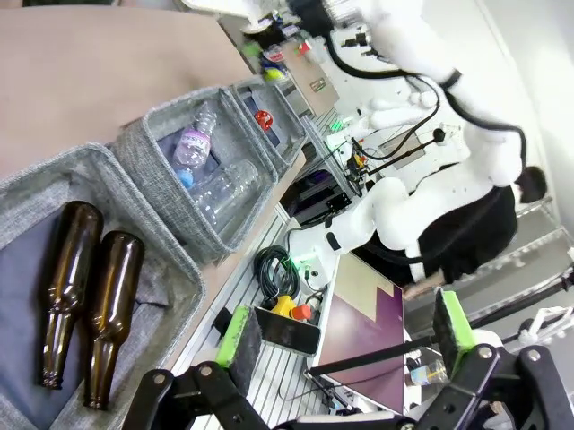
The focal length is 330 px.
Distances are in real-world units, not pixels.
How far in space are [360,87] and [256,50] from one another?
2.490 m

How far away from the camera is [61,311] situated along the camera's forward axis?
0.790ft

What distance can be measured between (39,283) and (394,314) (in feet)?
3.817

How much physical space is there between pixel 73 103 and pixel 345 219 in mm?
740

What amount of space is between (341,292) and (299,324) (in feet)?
1.445

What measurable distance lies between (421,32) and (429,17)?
2.569m

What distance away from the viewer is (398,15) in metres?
0.469

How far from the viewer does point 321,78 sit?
7.510 feet

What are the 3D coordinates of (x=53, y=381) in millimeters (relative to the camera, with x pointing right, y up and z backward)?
(-208, -143, -209)

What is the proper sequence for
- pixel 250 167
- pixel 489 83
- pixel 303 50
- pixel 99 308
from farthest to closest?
pixel 489 83
pixel 303 50
pixel 250 167
pixel 99 308

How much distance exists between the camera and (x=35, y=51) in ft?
1.081

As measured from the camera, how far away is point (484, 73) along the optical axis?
7.955 ft

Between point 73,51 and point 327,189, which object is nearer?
point 73,51

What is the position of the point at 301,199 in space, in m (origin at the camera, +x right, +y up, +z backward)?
(0.114, 0.166, -2.587)

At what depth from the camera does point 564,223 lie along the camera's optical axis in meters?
2.561

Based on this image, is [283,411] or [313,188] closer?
[283,411]

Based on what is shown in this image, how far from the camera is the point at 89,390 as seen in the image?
243 mm

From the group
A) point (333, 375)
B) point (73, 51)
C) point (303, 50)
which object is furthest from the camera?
point (303, 50)

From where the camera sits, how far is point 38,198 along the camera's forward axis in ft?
0.938

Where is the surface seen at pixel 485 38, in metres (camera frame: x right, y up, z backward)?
(1.832, 1.685, -2.270)

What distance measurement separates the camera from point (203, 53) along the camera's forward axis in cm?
76.4

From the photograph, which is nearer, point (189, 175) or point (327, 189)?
point (189, 175)

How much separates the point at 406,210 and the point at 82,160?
0.712 meters
